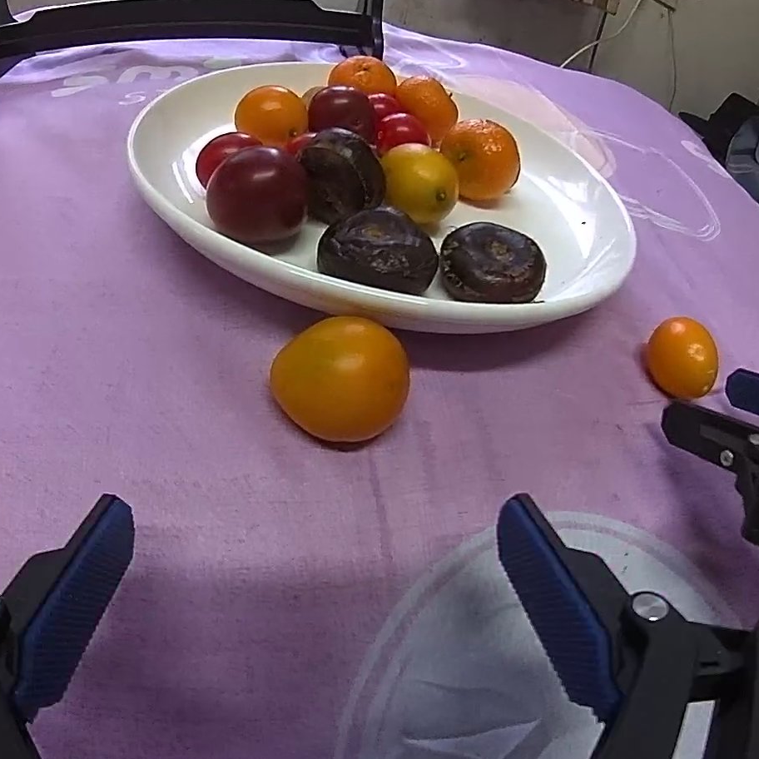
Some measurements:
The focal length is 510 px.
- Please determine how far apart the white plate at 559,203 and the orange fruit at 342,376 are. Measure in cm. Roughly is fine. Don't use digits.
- Twenty centimetres
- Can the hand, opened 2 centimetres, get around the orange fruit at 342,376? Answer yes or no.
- No
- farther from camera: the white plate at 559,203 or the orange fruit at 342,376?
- The white plate
